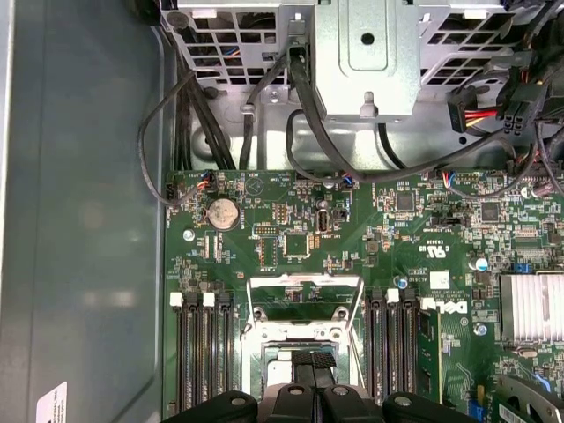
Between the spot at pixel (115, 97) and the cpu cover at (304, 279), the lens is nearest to the spot at pixel (115, 97).
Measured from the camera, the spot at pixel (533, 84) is 154 millimetres away.
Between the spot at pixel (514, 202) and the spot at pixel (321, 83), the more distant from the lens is the spot at pixel (514, 202).
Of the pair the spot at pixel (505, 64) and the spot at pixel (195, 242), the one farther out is the spot at pixel (195, 242).
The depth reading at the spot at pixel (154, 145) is 224 millimetres.
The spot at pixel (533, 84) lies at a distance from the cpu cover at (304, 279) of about 161 millimetres.
